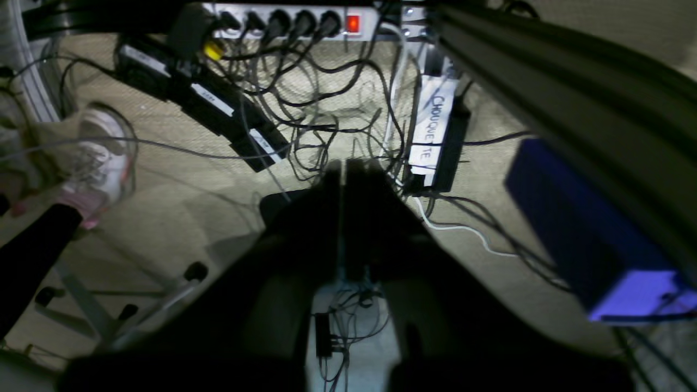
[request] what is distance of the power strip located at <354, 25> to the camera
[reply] 48.9 cm
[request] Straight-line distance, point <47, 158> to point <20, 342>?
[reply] 119.3 cm
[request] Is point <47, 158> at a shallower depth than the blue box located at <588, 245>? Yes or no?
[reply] no
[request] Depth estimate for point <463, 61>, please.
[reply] 36.8 cm
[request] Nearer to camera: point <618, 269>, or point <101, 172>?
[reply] point <618, 269>
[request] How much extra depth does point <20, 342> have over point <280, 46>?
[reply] 82.3 cm
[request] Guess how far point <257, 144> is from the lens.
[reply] 67.6 cm
